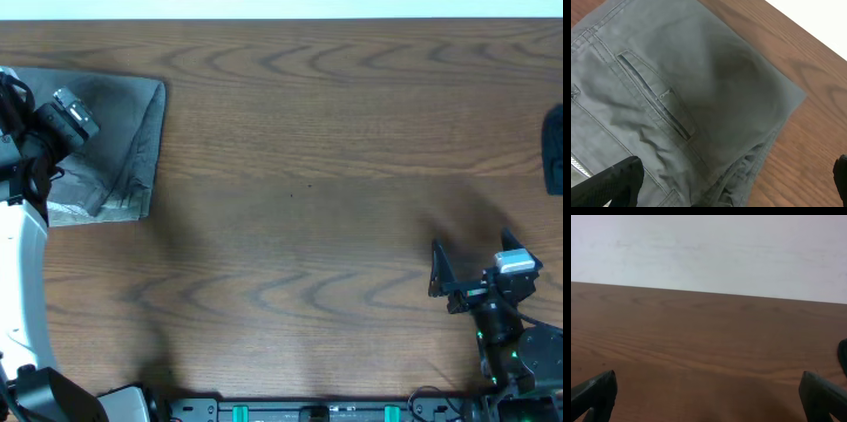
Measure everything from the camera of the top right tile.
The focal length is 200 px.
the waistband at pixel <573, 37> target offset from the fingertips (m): left 0.19; up 0.03; forward 0.16
